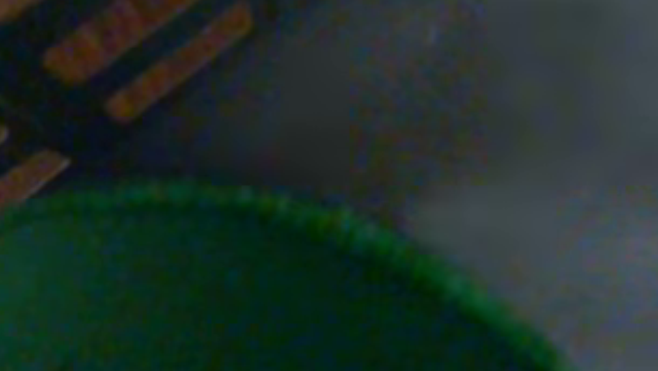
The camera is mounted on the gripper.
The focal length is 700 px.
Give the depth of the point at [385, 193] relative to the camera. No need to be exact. Approx. 12 cm.
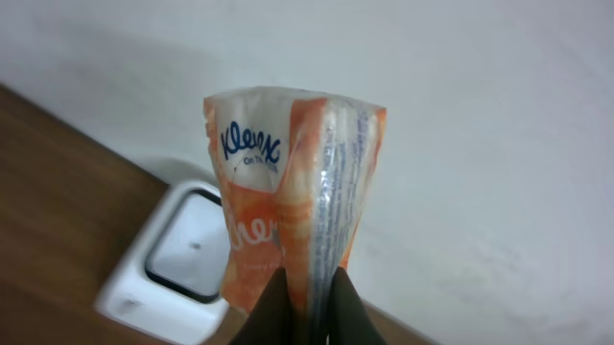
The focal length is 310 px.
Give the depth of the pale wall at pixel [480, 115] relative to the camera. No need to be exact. Approx. 22 cm.
